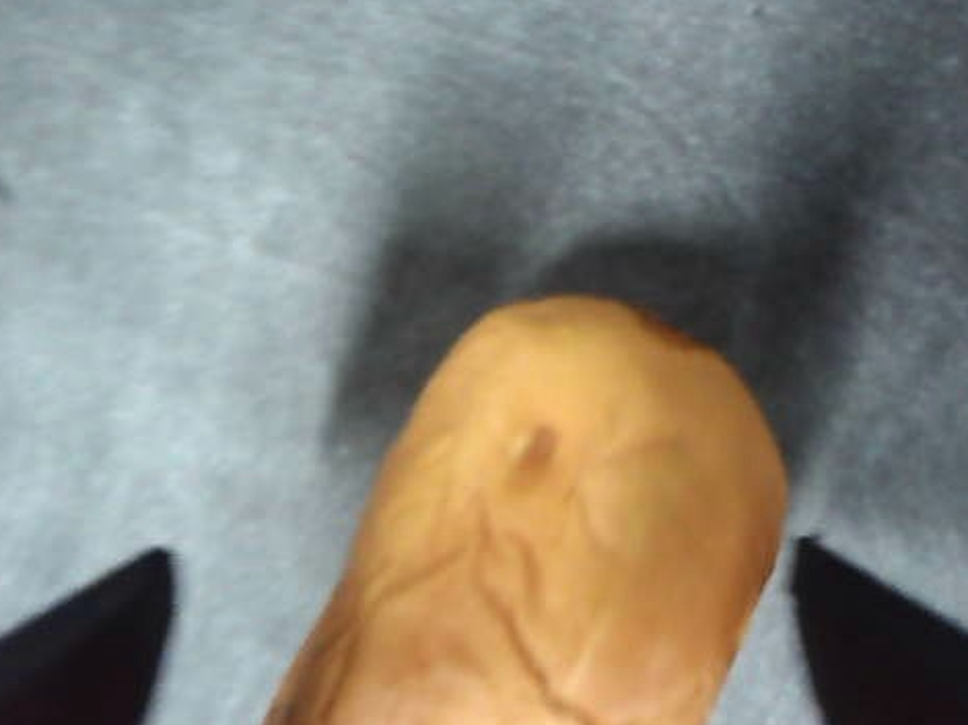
From the fingertips, the distance to the orange-brown potato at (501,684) comes to 3 cm.
